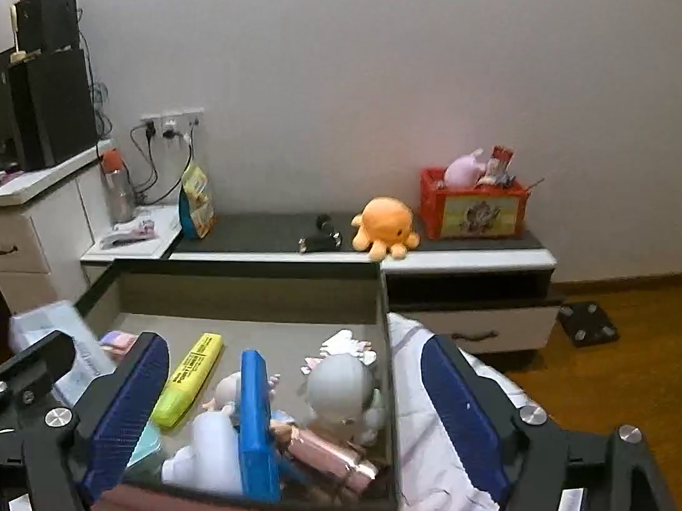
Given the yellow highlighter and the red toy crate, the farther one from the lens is the red toy crate.
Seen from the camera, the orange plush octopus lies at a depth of 103.1 centimeters.
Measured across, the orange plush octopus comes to 15.6 centimeters.
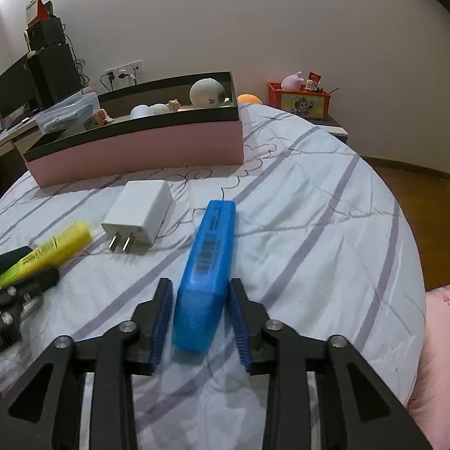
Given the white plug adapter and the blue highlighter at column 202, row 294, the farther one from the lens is the white plug adapter.
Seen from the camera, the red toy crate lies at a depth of 92.5 centimeters.
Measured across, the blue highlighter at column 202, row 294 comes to 2.4 centimeters.
